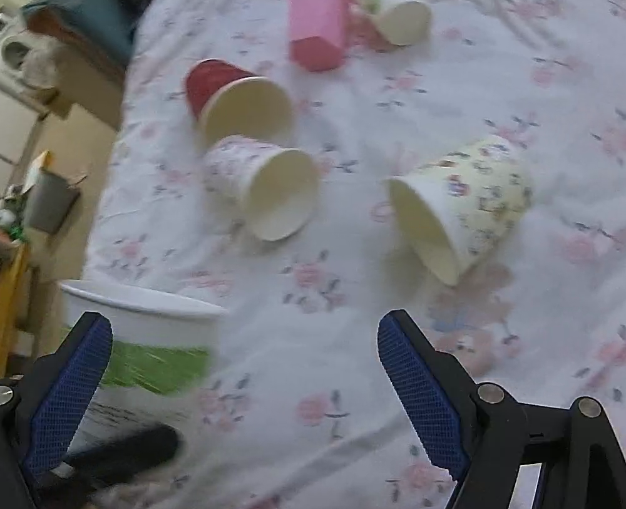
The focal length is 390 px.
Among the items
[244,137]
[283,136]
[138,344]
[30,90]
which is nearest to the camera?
[138,344]

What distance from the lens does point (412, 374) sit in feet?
0.324

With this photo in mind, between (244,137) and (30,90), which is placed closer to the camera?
(244,137)

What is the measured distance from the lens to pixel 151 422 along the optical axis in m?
0.128

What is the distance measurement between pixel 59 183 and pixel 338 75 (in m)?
1.485

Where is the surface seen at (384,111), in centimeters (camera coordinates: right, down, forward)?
(6.2, -11.6, 30.1)

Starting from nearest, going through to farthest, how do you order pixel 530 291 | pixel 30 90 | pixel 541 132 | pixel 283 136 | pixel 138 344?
pixel 138 344 < pixel 530 291 < pixel 541 132 < pixel 283 136 < pixel 30 90

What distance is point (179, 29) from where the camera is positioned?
491 millimetres

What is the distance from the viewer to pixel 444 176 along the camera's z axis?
19.2cm

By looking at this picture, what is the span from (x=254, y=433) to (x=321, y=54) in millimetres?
324

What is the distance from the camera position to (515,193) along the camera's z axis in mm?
191

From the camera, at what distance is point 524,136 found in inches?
9.49

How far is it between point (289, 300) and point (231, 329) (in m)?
0.050

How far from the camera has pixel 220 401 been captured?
262 mm

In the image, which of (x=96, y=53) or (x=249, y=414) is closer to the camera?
(x=249, y=414)

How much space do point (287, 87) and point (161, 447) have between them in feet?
1.104

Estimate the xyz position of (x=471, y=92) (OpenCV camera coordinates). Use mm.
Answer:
(132, -123, 272)

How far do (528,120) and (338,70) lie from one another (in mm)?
186

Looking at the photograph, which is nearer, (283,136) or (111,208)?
(283,136)

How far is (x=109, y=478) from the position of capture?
0.347 ft

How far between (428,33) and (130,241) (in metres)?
0.364

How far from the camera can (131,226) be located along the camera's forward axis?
0.371 meters

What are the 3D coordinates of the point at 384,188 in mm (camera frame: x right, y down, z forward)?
(54, -47, 280)
